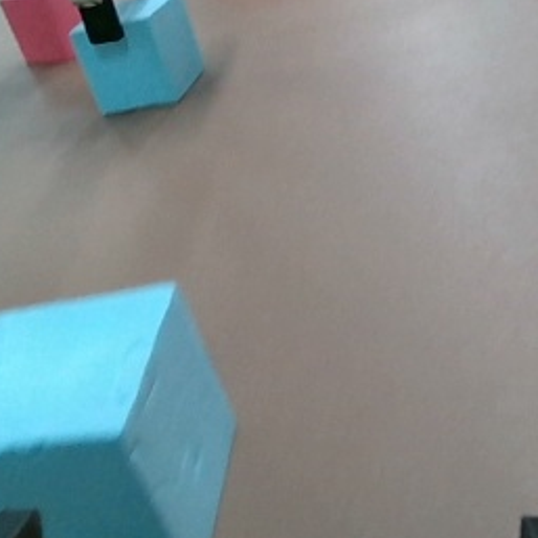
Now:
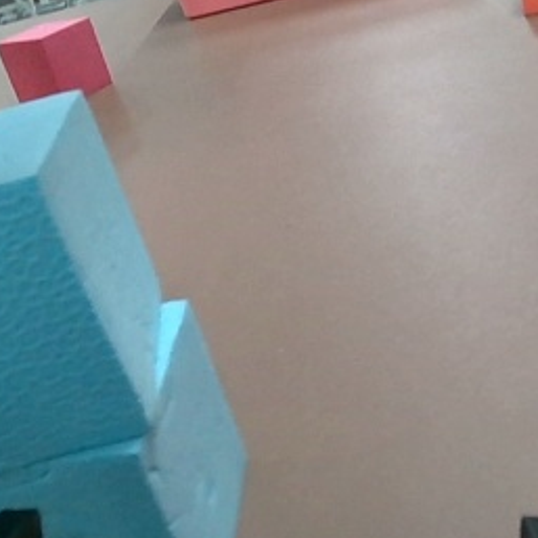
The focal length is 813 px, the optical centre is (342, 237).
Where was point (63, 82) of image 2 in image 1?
[66, 39]
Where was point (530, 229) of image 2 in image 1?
[508, 199]
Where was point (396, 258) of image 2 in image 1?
[379, 227]
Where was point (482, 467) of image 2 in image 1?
[444, 435]
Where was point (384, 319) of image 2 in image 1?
[364, 289]
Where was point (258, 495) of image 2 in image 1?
[241, 458]
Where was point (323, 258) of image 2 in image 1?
[310, 226]
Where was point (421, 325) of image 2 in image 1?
[398, 296]
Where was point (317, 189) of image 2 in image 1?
[308, 154]
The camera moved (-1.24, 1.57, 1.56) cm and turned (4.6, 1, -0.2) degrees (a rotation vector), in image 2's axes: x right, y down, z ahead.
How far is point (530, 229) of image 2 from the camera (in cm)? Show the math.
Match in image 1: (508, 199)
Lens distortion: small
Without the rotation = (508, 199) rotated by (-4.6, -1, 0.2) degrees = (493, 265)
Parallax in x = 493 - 530 = -37 px
Pixels from centre = 493 - 342 = 151 px
Depth = (focal length * move right - pixels from centre * move ahead) / parallax = (813 * (-1.24) - 151 * 1.56) / (-37) = (-1008.12 - 235.56) / (-37) = -1243.68 / (-37) = 33.6 cm
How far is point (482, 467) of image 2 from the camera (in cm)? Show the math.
Match in image 1: (444, 435)
Lens distortion: small
Without the rotation = (444, 435) rotated by (-4.6, -1, 0.2) degrees = (431, 506)
Parallax in x = 431 - 482 = -51 px
Pixels from centre = 431 - 342 = 89 px
Depth = (focal length * move right - pixels from centre * move ahead) / parallax = (813 * (-1.24) - 89 * 1.56) / (-51) = (-1008.12 - 138.84) / (-51) = -1146.96 / (-51) = 22.5 cm
